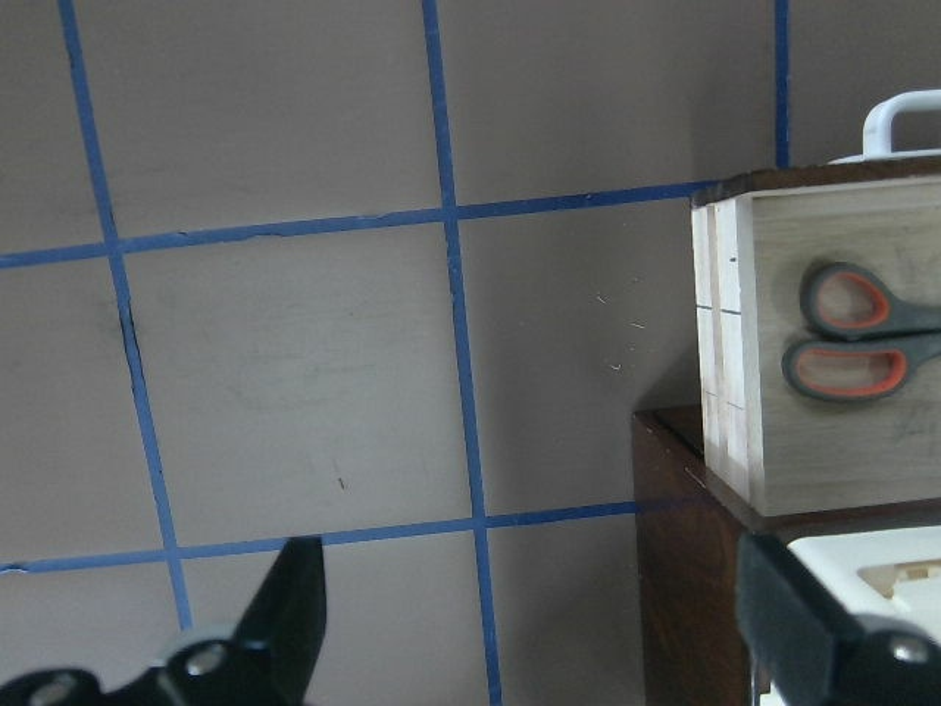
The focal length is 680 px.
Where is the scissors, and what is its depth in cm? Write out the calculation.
Location: (854, 333)
Edge pixels: (849, 401), (881, 281)
Size in the image = √((881 - 849)² + (401 - 281)²) = 124 px
Actual size ≈ 6.5 cm
Distance from the camera = focal length · actual size / size in the image = 680 · 6.5 / 124 = 35.6 cm
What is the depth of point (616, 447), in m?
0.52
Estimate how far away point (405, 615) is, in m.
0.54
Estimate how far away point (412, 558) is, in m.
0.53
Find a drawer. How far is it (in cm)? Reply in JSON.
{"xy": [728, 339], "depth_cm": 37.9}
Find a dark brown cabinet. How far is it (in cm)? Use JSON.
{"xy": [690, 559], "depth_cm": 42.0}
